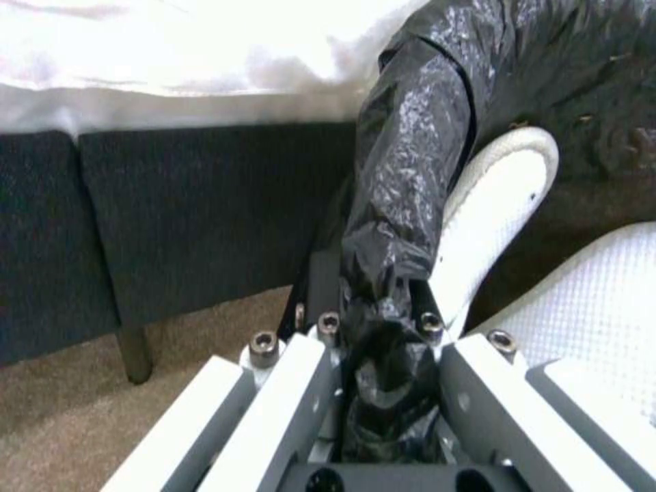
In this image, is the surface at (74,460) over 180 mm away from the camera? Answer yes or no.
yes

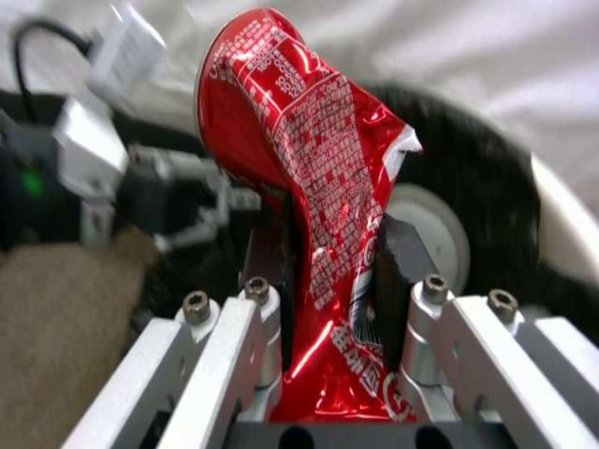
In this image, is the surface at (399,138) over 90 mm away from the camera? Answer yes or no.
yes

